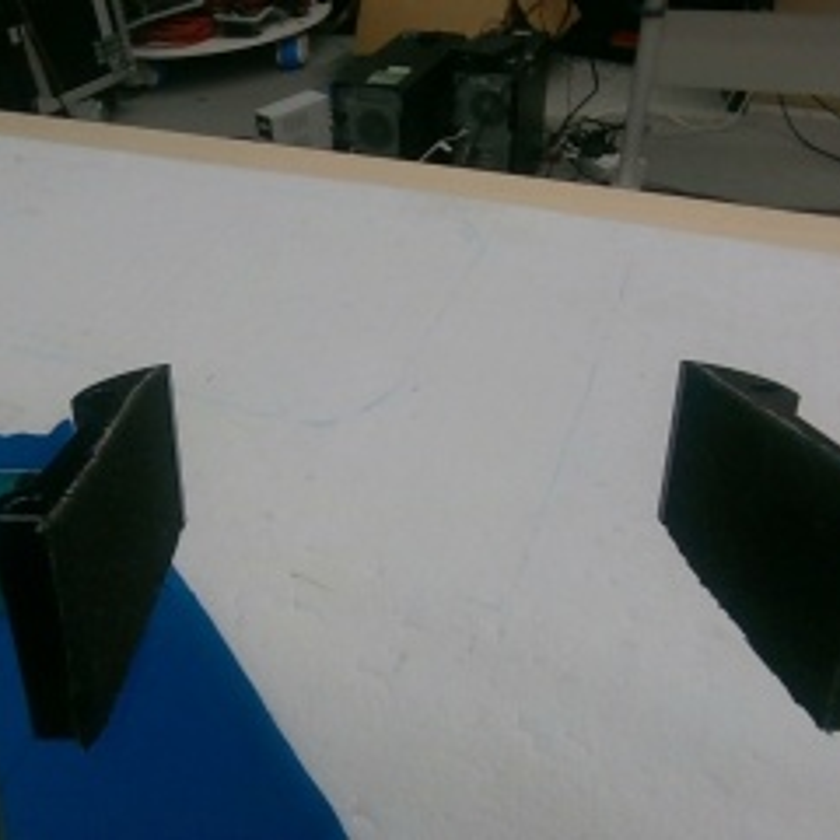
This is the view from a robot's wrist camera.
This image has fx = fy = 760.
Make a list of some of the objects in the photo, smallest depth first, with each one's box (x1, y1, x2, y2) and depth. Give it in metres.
1. white box: [256, 91, 332, 147]; 1.973 m
2. blue tape roll: [276, 35, 308, 70]; 2.595 m

